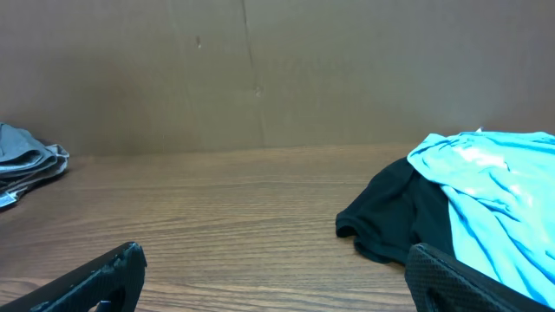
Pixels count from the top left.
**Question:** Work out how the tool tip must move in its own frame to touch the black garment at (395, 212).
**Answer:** Go 15.5 cm to the right, 15.0 cm down and 23.2 cm forward.

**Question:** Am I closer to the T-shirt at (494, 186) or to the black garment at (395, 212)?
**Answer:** My pick is the black garment.

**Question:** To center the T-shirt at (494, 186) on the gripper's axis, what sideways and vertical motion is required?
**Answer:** To center the T-shirt at (494, 186) on the tool axis, the gripper moves 29.3 cm to the right and 12.3 cm down.

